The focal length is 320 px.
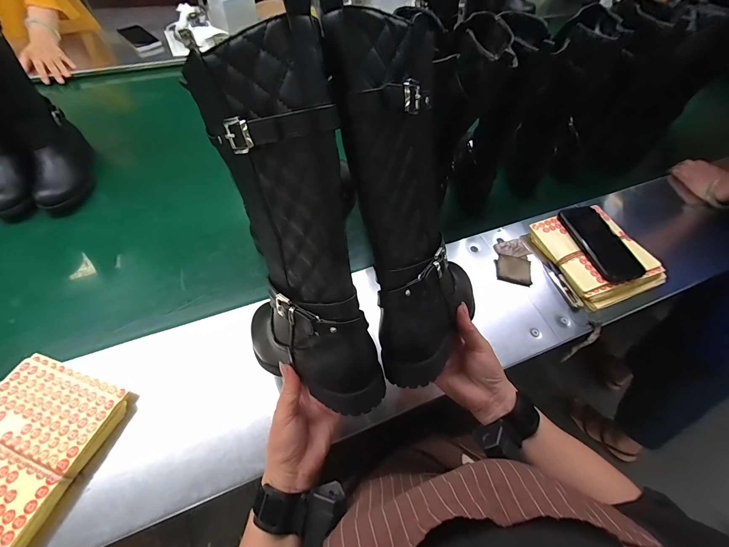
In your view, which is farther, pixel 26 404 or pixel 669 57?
pixel 669 57

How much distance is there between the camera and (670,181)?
0.79 metres

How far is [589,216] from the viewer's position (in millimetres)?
619

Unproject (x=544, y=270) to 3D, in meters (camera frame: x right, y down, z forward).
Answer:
(0.335, -0.006, 0.592)

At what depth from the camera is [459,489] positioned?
0.25m

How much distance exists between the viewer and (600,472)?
0.36 metres

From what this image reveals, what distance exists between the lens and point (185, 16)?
0.92 m

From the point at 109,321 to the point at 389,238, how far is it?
524mm

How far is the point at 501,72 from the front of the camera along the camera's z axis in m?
0.41

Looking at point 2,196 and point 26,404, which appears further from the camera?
point 2,196

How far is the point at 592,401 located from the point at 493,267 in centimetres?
110.4

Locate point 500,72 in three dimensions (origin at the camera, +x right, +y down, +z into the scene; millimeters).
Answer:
(177, -262, 415)

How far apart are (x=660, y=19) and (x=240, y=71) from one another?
0.71 metres

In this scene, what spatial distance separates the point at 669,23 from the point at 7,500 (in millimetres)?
1116

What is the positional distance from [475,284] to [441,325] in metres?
0.28

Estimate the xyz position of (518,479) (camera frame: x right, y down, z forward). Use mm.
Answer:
(125, 168, 260)

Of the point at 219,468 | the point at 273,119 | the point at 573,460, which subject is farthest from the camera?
the point at 219,468

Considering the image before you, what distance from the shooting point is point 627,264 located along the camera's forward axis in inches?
22.62

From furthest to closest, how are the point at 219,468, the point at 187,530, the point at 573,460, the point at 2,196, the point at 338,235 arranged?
1. the point at 187,530
2. the point at 2,196
3. the point at 219,468
4. the point at 573,460
5. the point at 338,235

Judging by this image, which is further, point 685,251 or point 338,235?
point 685,251

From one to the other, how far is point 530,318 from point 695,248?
2.139ft

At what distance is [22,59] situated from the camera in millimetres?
839

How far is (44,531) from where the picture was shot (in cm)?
35.9
